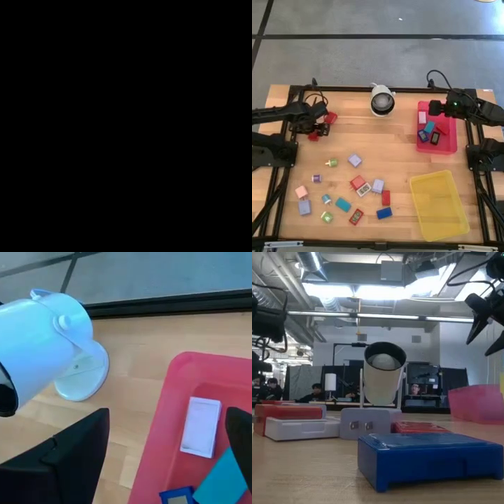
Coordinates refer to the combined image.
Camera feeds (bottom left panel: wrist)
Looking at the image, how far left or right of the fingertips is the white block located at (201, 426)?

Looks like 47 millimeters to the right.

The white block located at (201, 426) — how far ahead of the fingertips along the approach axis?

Roughly 121 millimeters.

